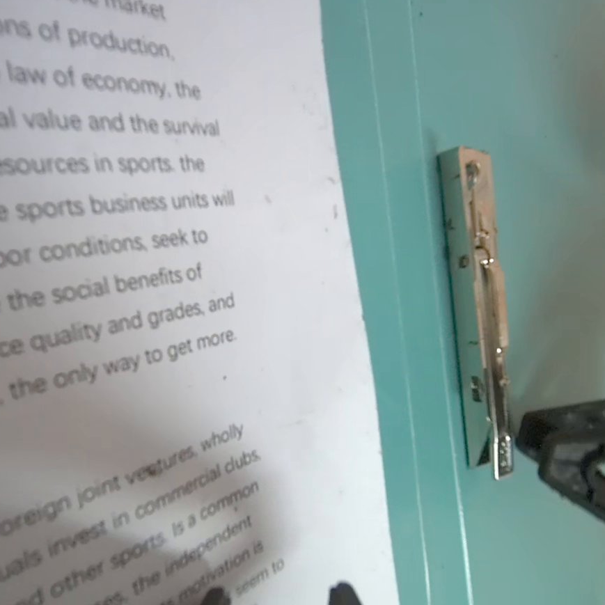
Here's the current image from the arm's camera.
Operator: If I stand where the camera is, which way do I move my hand to go from the metal clip at (x=464, y=165) to the page at (x=0, y=388), left or right?
Robot: Left
Operator: If the image is cropped to the columns between its right edge and the metal clip at (x=464, y=165)'s center, is the page at (x=0, y=388)'s center inside the crop?
Robot: No
Operator: A caption banner slides in from one edge of the photo. From which edge, top or bottom, must it come to cover the metal clip at (x=464, y=165) before the page at (x=0, y=388)?
Robot: Top
Operator: If they were matching objects, which would take up more pixels in this wrist-camera shot, the page at (x=0, y=388) or the metal clip at (x=464, y=165)?
Robot: The page
Operator: If you slide a sheet of paper up over the printed photo from its bottom edge, which of the metal clip at (x=464, y=165) or the page at (x=0, y=388) gets hidden first?
Robot: The page
